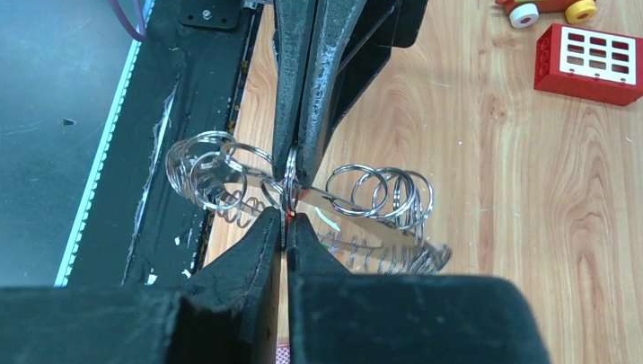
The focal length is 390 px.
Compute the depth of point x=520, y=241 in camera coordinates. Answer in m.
0.381
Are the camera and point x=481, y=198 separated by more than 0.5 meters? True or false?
False
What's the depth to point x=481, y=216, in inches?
15.2
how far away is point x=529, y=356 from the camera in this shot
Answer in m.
0.032
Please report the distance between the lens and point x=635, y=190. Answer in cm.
39.9
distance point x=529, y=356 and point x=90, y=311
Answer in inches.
1.4
